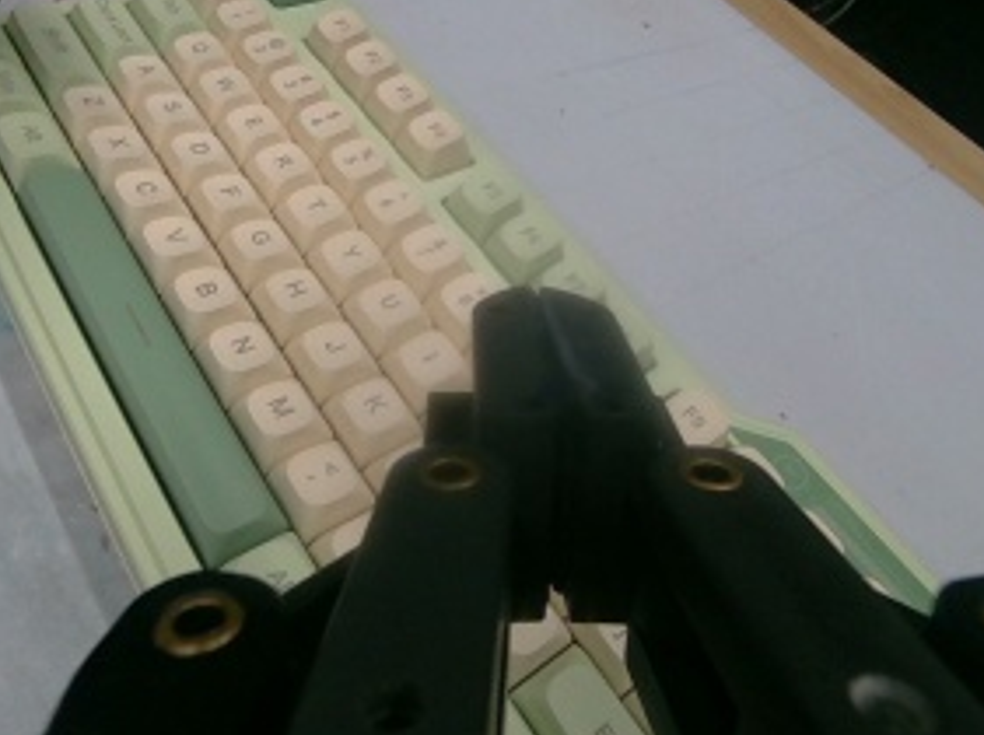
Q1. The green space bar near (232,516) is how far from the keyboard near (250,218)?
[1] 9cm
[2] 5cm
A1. [1] 9cm

